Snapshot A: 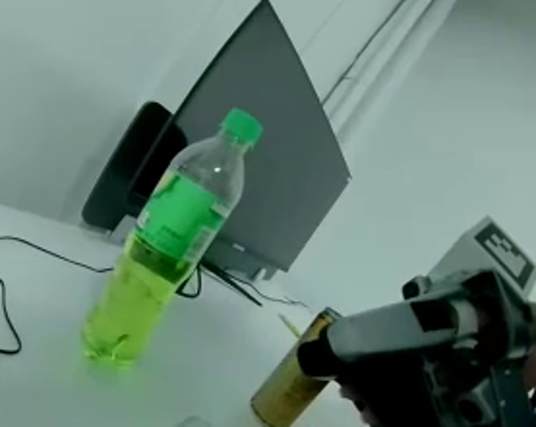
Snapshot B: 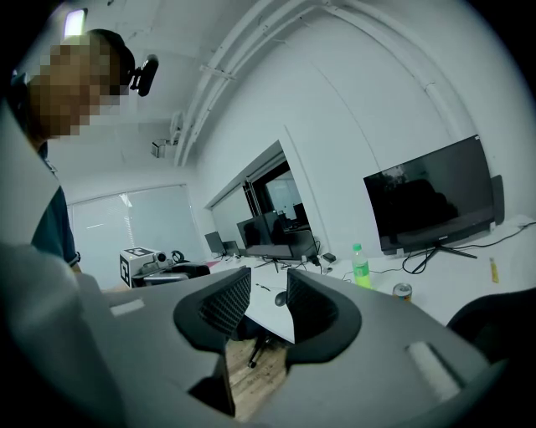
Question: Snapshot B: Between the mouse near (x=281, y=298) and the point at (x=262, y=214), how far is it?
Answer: 58.8 centimetres

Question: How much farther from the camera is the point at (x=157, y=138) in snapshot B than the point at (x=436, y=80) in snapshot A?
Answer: 54.0 centimetres

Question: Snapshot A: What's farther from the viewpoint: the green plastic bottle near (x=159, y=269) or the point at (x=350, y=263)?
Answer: the point at (x=350, y=263)

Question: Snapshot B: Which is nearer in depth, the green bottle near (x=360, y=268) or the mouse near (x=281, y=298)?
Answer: the green bottle

